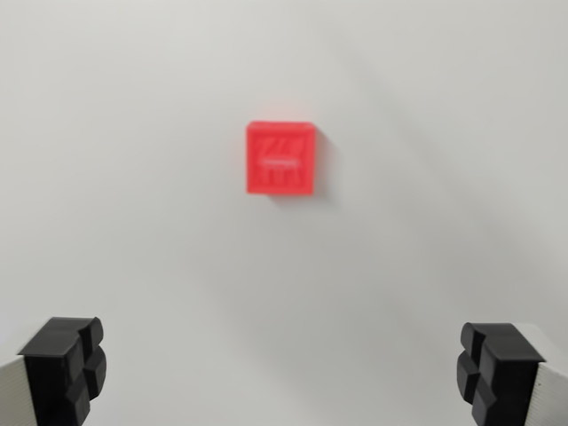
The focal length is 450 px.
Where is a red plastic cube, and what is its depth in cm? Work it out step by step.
Pixel: (280, 148)
Edges: (280, 193), (281, 122)
Apparent size = sqrt((281 - 280)^2 + (193 - 122)^2) = 71 px
Physical size ≈ 5.7 cm
Depth = focal length * physical size / apparent size = 450 * 5.7 / 71 = 36.1 cm
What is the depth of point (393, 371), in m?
0.460
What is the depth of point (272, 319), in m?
0.441
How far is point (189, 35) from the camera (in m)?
0.370
